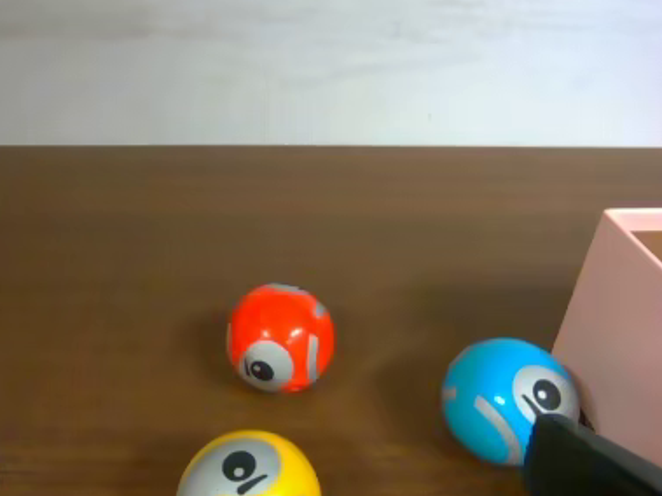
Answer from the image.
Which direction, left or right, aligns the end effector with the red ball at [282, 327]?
right
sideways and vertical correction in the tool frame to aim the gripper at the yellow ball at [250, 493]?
Shift 0.1in left and 3.8in down.
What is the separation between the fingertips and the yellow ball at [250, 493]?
4.8in away.
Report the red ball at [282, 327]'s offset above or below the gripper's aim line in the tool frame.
Shift 3.6in down.
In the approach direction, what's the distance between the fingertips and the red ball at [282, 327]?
Close to 6.8in.
